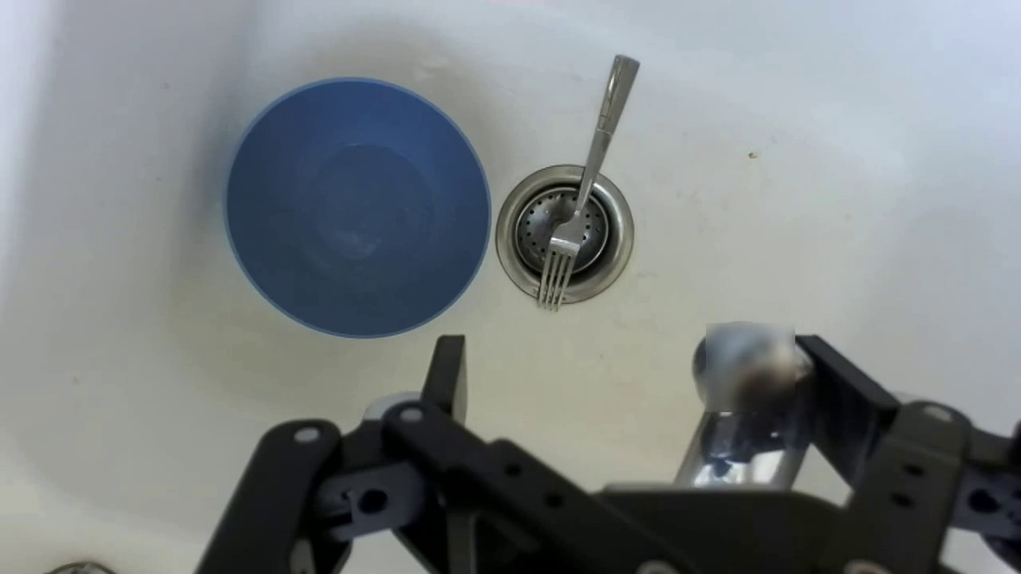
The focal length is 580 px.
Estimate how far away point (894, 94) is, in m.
0.449
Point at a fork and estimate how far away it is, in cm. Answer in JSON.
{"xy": [569, 233], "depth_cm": 48.5}
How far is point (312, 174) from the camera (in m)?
0.430
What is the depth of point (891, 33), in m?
0.431
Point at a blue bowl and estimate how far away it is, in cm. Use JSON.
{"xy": [356, 210], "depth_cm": 44.5}
